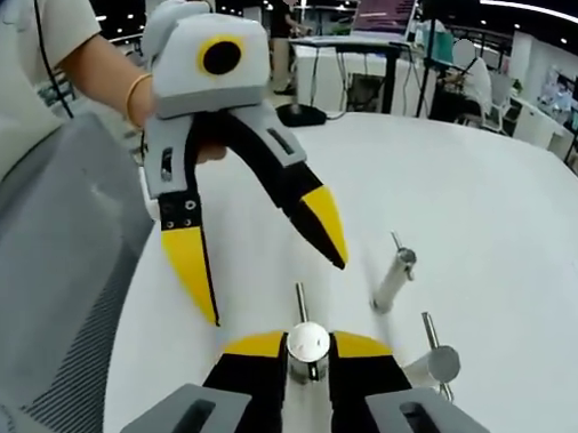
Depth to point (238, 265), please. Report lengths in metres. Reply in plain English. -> Point (238, 265) appears at a camera distance of 0.209m.
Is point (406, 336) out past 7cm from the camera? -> Yes
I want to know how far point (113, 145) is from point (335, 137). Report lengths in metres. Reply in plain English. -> The distance of point (113, 145) from point (335, 137) is about 0.340m.
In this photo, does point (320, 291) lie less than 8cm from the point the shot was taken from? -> No
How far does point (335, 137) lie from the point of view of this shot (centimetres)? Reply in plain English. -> In camera coordinates, point (335, 137) has a depth of 39.6cm.
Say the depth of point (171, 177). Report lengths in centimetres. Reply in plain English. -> The estimated depth of point (171, 177) from the camera is 12.0cm.
